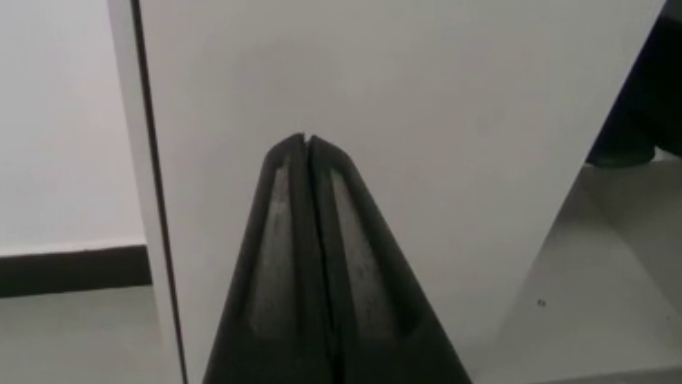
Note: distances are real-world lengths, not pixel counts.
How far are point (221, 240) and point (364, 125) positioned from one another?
0.343ft

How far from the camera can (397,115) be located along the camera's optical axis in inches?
12.32

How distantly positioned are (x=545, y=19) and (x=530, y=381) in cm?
44.3

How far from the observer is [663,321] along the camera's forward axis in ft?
2.349

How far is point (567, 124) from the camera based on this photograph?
1.170 ft

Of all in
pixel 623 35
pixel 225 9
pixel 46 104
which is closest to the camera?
pixel 225 9

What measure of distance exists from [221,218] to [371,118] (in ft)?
0.324

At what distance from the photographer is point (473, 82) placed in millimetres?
314

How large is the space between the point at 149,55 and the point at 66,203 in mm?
538

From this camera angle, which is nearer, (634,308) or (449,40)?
(449,40)

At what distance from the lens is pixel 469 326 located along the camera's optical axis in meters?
0.496

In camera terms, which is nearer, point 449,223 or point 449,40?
point 449,40

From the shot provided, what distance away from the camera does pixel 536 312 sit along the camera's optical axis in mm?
698

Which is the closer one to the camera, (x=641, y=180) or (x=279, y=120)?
(x=279, y=120)

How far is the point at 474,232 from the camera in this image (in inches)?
16.05

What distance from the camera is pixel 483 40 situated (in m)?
0.296

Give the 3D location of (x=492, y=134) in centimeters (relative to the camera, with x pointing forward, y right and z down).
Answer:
(34.6, 8.4, -3.2)

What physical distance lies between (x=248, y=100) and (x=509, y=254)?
242 millimetres

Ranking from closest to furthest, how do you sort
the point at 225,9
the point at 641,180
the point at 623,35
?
the point at 225,9 → the point at 623,35 → the point at 641,180

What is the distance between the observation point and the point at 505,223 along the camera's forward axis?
40.8 cm

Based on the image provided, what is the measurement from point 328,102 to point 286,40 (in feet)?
0.140

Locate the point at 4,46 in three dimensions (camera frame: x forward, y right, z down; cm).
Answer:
(55.4, -34.1, -14.8)

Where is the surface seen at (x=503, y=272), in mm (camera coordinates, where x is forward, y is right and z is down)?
(452, 117, 59)
